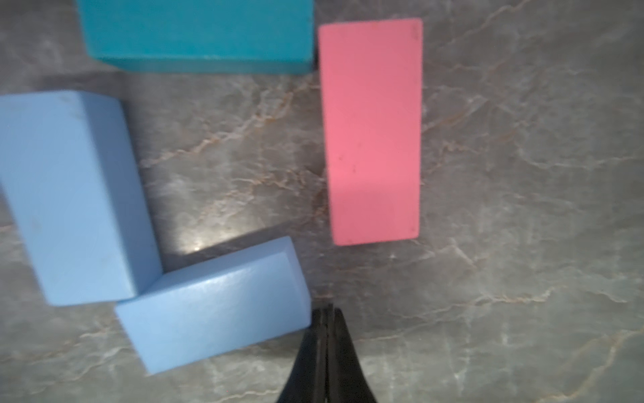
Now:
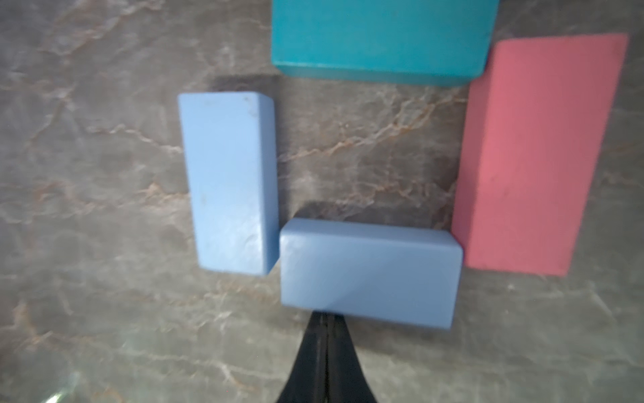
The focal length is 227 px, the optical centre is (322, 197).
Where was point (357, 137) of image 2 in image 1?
[223, 132]
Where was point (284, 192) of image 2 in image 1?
[154, 200]
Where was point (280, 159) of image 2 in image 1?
[141, 165]
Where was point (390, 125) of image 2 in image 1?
[254, 117]
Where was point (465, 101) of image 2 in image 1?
[319, 87]
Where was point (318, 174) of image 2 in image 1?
[189, 176]
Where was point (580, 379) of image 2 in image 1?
[461, 324]
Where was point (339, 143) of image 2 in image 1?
[205, 140]
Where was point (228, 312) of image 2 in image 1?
[116, 349]
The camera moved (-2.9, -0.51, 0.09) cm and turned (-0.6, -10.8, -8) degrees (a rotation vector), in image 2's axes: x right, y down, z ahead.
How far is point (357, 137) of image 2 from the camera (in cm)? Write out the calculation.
In image 1: (223, 132)
Lens distortion: small
Corrected for the turn = (223, 132) rotated by (0.6, 10.8, 8) degrees = (280, 124)
Parallax in x = 280 - 357 = -77 px
Pixels from centre = 280 - 322 = -42 px
Depth = (focal length * move right - pixels from centre * move ahead) / parallax = (227 * (-2.9) - (-42) * 0.09) / (-77) = (-658.3 - (-3.78)) / (-77) = -654.52 / (-77) = 8.5 cm
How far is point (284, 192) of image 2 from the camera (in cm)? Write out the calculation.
In image 1: (154, 200)
Lens distortion: small
Corrected for the turn = (154, 200) rotated by (0.6, 10.8, 8) degrees = (214, 179)
Parallax in x = 214 - 284 = -70 px
Pixels from centre = 214 - 322 = -108 px
Depth = (focal length * move right - pixels from centre * move ahead) / parallax = (227 * (-2.9) - (-108) * 0.09) / (-70) = (-658.3 - (-9.72)) / (-70) = -648.58 / (-70) = 9.3 cm
